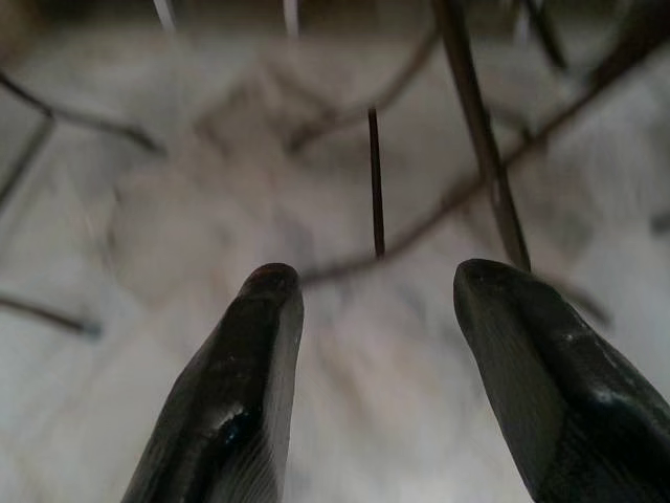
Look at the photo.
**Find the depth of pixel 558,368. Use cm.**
approximately 6 cm

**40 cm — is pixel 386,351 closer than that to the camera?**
nope

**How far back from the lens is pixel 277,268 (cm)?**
approximately 9 cm

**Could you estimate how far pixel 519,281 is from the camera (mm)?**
approximately 79 mm

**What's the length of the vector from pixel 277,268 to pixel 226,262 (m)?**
approximately 0.76 m

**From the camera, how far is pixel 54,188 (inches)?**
approximately 36 in

